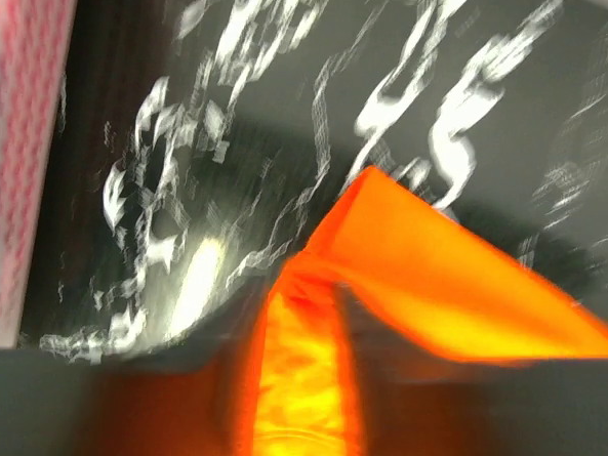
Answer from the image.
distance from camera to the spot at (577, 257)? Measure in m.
0.211 m
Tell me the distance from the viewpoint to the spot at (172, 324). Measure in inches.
3.8 in
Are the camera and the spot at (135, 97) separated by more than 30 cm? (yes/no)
No
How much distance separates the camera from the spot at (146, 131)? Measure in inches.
8.5 in
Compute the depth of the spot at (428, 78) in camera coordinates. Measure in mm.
208 mm
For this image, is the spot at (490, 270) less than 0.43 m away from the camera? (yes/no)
Yes
